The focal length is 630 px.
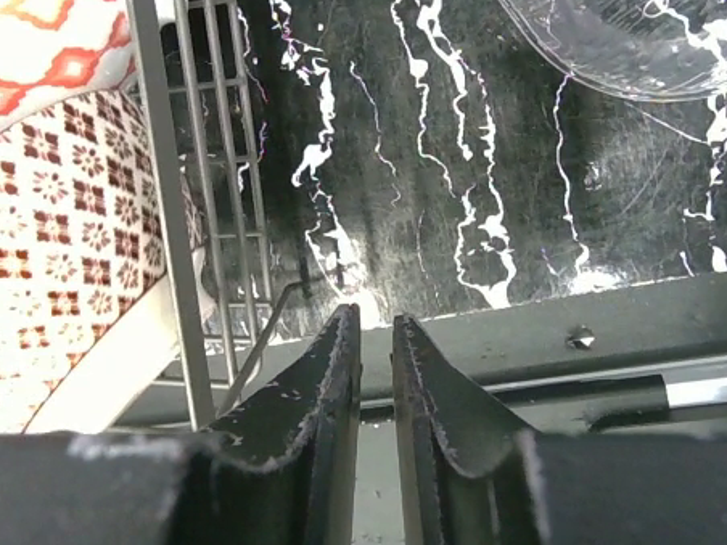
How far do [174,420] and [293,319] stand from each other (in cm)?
9.1

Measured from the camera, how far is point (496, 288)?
25.9 centimetres

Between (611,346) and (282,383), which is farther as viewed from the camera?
(611,346)

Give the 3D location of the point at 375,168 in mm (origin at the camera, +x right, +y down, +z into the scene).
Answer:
(5, -43, 259)

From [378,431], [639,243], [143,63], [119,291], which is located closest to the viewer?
[143,63]

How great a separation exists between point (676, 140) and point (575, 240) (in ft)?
0.17

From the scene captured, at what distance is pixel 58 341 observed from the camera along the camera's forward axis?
15.9 cm

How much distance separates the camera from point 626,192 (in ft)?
0.77

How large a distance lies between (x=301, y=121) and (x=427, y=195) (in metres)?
0.06

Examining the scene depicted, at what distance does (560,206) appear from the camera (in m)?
0.24

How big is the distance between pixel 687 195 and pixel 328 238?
0.14 metres

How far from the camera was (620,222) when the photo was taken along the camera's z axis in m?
0.24

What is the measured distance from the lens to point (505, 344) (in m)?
0.28

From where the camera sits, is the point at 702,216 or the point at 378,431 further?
the point at 378,431

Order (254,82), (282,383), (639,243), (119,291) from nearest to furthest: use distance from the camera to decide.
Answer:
(282,383) → (119,291) → (639,243) → (254,82)

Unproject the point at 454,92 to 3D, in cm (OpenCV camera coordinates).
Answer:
(3.5, -7.0, 24.1)

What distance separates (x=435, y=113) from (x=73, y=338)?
0.15m

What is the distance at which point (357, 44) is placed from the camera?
9.71 inches

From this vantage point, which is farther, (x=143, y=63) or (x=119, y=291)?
(x=119, y=291)

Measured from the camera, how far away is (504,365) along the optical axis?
0.931 feet

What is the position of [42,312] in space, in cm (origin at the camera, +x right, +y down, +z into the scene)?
(-7.8, 1.0, 15.5)

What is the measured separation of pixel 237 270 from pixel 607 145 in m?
0.17

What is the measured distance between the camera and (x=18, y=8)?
0.16 metres
